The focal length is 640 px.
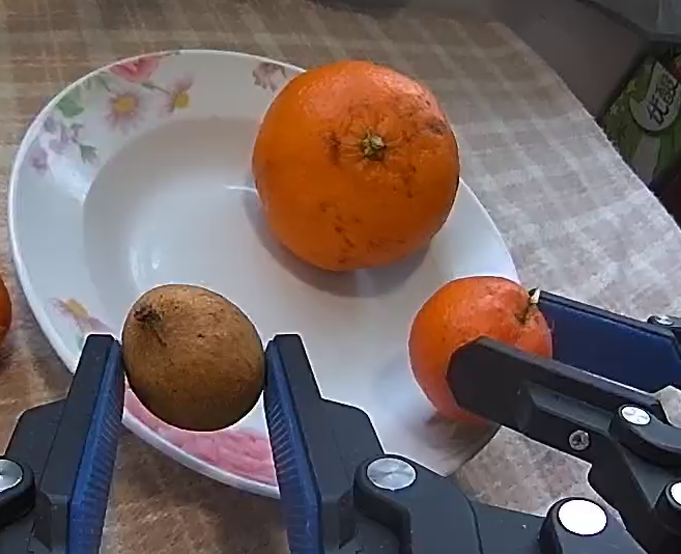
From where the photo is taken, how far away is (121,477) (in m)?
0.16

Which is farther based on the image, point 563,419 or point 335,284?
point 335,284

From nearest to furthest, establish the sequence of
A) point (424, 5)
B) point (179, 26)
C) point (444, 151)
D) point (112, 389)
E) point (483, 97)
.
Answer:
point (112, 389) < point (444, 151) < point (179, 26) < point (483, 97) < point (424, 5)

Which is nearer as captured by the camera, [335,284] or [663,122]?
[335,284]

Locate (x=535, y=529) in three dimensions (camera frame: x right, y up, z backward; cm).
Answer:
(2.9, -3.6, -8.3)

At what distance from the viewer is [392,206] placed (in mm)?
200

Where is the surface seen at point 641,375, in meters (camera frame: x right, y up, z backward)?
(0.090, -0.031, -0.173)

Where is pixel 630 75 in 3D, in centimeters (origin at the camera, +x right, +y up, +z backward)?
(40.8, 25.2, -77.7)

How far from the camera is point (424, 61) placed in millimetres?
393

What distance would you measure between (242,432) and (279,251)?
0.272 feet

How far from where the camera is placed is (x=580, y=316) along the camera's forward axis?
0.18 metres

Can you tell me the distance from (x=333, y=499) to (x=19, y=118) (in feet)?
0.67

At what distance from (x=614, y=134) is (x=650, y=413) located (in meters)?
0.78

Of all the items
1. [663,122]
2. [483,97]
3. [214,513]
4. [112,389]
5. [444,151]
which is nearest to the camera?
[112,389]

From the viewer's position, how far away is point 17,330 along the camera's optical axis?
6.70 inches

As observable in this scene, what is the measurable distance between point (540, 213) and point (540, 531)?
27.8 centimetres

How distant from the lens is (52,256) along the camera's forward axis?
15.9cm

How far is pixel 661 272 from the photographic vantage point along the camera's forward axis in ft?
1.18

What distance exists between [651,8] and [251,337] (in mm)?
693

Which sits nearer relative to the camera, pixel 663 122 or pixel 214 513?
pixel 214 513

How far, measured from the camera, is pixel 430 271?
0.24 m

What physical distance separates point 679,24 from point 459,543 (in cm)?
79.3

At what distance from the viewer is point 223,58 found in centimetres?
23.9
